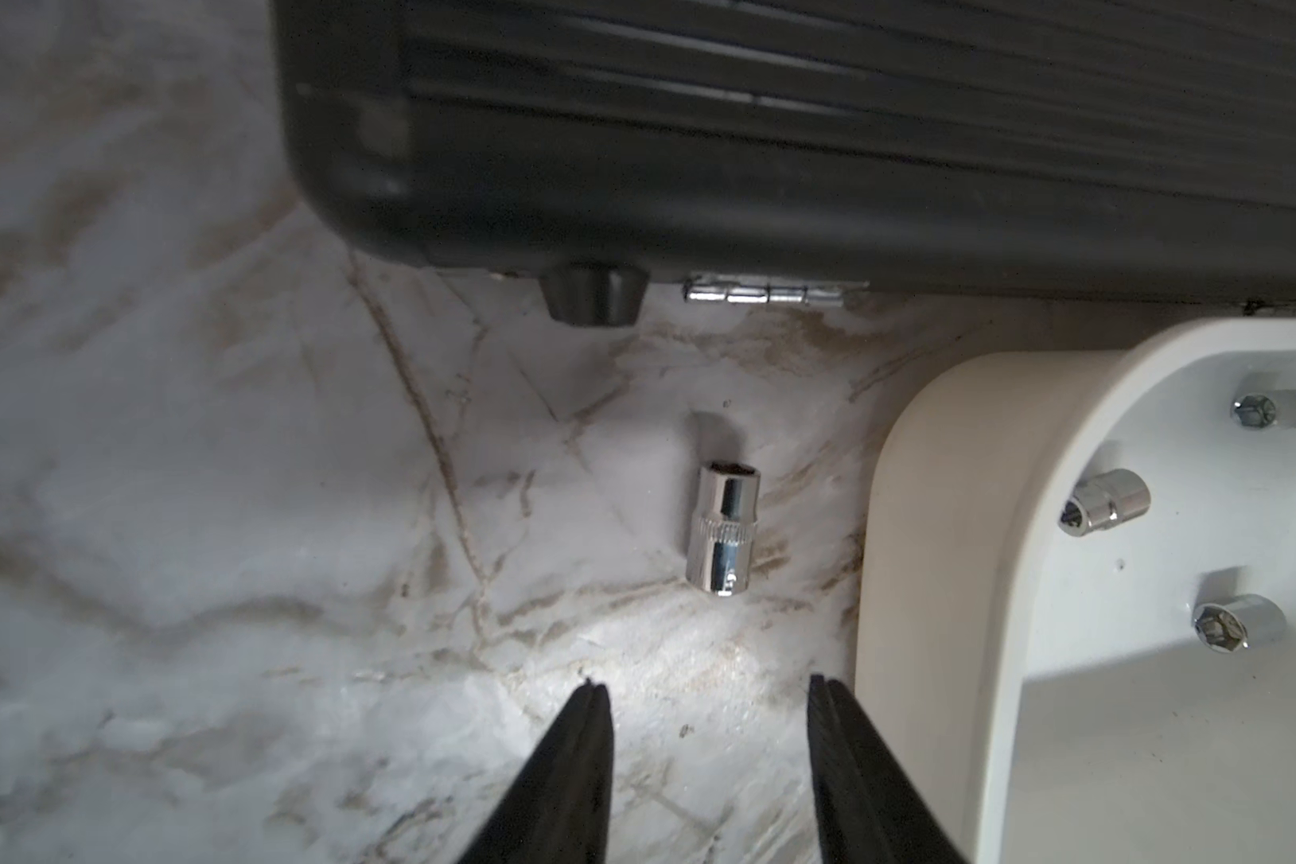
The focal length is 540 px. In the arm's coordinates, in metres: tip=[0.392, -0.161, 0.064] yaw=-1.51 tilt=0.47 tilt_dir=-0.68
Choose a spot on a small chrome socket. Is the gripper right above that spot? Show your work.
Small chrome socket: pixel (723, 529)
Going straight down, the gripper lands at: (651, 581)
Gap right in the image ≈ 0.014 m
Gap up in the image ≈ 0.017 m
Image right, in the arm's axes = (cos(yaw), sin(yaw)) = (cos(-1.51), sin(-1.51)) = (0.061, -0.998)
Image up, in the arm's axes = (-sin(yaw), cos(yaw)) = (0.998, 0.061)
Move = gap right × image right + gap up × image up = 0.014 × (0.061, -0.998) + 0.017 × (0.998, 0.061) = (0.018, -0.013) m
New position = tip + move = (0.392, -0.161) + (0.018, -0.013) = (0.410, -0.174) m
Distance to move = √(0.018² + (-0.013)²) = 0.022 m
Lined up (within 0.02 m)? 0.022 ≥ 0.02, so no
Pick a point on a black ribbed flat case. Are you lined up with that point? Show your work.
Black ribbed flat case: pixel (868, 117)
Going straight down, the gripper lands at: (651, 581)
Gap right in the image ≈ 0.018 m
Gap up in the image ≈ 0.090 m
Image right, in the arm's axes = (cos(yaw), sin(yaw)) = (cos(-1.51), sin(-1.51)) = (0.061, -0.998)
Image up, in the arm's axes = (-sin(yaw), cos(yaw)) = (0.998, 0.061)
Move = gap right × image right + gap up × image up = 0.018 × (0.061, -0.998) + 0.090 × (0.998, 0.061) = (0.091, -0.012) m
New position = tip + move = (0.392, -0.161) + (0.091, -0.012) = (0.483, -0.173) m
Distance to move = √(0.091² + (-0.012)²) = 0.092 m
Lined up (within 0.02 m)? 0.092 ≥ 0.02, so no
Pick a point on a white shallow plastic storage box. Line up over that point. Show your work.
White shallow plastic storage box: pixel (935, 529)
Going straight down, the gripper lands at: (651, 581)
Gap right in the image ≈ 0.053 m
Gap up in the image ≈ 0.022 m
Image right, in the arm's axes = (cos(yaw), sin(yaw)) = (cos(-1.51), sin(-1.51)) = (0.061, -0.998)
Image up, in the arm's axes = (-sin(yaw), cos(yaw)) = (0.998, 0.061)
Move = gap right × image right + gap up × image up = 0.053 × (0.061, -0.998) + 0.022 × (0.998, 0.061) = (0.025, -0.052) m
New position = tip + move = (0.392, -0.161) + (0.025, -0.052) = (0.417, -0.213) m
Distance to move = √(0.025² + (-0.052)²) = 0.058 m
Lined up already (within 0.02 m)? 0.058 ≥ 0.02, so no
